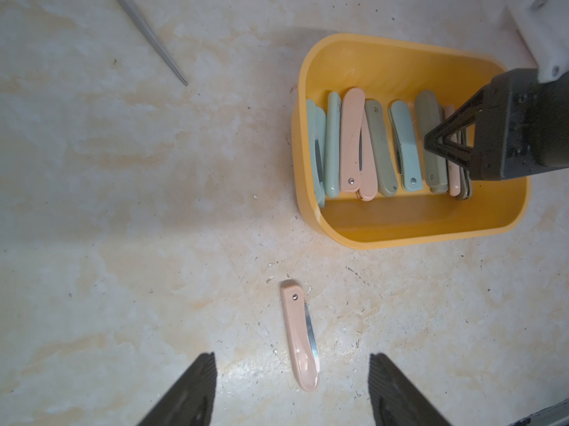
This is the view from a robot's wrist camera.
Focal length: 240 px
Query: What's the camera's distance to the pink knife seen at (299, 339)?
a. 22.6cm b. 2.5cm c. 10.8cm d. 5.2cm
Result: a
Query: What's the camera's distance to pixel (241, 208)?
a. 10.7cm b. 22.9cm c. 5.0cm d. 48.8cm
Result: b
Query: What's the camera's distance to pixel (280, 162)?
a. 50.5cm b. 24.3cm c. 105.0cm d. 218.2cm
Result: b
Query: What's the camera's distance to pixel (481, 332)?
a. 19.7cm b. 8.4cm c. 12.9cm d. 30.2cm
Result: d
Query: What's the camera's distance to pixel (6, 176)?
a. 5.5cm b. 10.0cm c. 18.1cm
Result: c
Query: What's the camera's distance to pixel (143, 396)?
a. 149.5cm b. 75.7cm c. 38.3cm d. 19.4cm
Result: d
